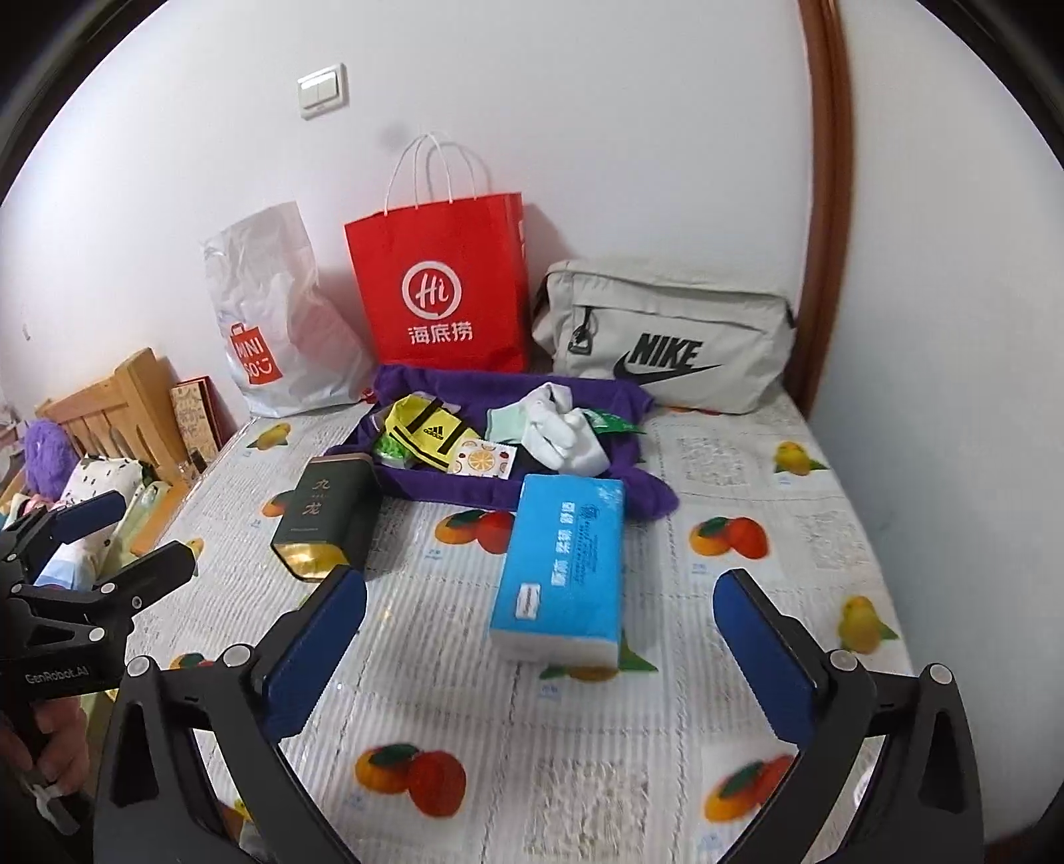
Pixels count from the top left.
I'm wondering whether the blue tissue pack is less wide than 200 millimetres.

Yes

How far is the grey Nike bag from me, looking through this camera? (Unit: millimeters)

480 millimetres

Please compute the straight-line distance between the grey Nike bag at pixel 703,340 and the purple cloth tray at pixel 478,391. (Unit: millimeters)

310 millimetres

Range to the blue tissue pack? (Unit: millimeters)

271 millimetres

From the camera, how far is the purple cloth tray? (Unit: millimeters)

560 millimetres

